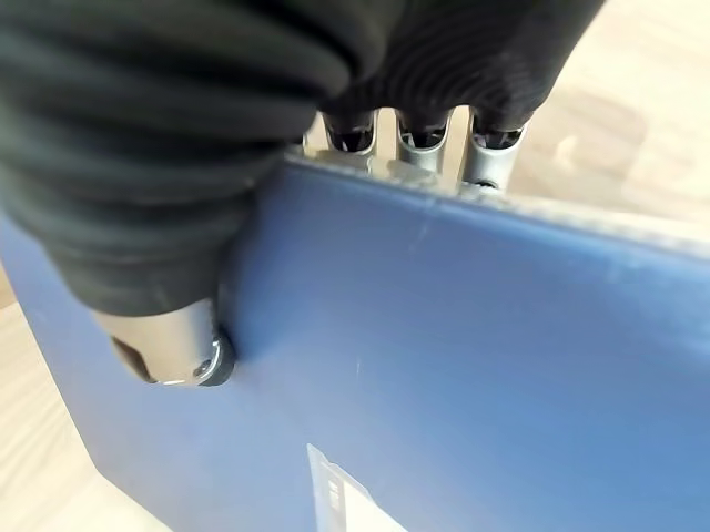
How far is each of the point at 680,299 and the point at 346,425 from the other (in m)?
0.08

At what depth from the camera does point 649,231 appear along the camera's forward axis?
60mm

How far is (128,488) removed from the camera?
203mm

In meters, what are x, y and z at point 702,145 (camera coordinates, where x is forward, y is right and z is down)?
(0.135, 0.143, -0.054)

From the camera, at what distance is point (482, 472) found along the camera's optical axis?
0.09 metres

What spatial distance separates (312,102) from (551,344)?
0.214 ft

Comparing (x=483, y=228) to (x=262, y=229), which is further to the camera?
(x=262, y=229)

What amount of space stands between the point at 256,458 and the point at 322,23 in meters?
0.14

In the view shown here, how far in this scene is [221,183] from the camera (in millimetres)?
66

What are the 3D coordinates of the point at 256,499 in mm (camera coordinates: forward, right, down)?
(146, -33, 90)

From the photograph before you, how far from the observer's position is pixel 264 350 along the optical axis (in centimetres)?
10.7

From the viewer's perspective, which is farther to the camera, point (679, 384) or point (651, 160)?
point (651, 160)

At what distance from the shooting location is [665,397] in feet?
0.21

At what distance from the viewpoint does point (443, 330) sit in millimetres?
77

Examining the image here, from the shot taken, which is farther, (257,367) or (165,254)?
(257,367)

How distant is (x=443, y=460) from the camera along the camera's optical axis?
0.303 ft
